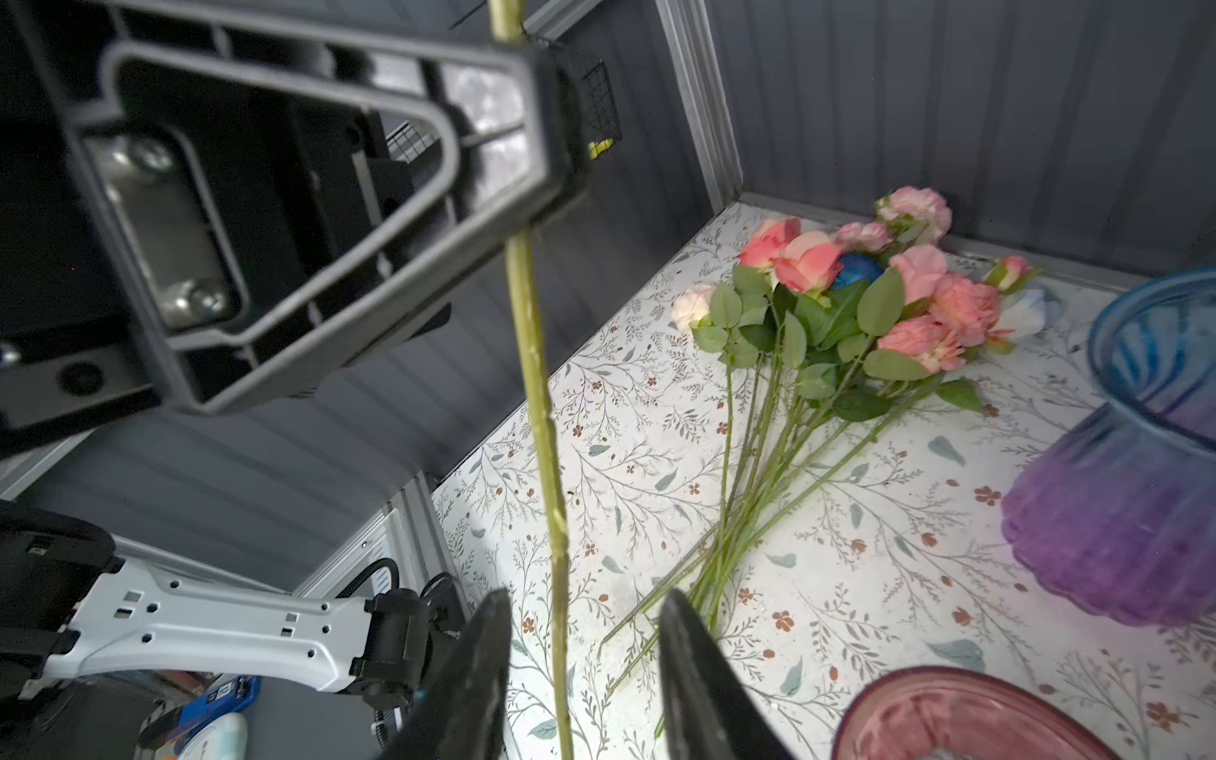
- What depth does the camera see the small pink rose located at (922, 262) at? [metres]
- 0.382 m
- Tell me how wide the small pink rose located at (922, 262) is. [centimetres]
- 3.8 cm
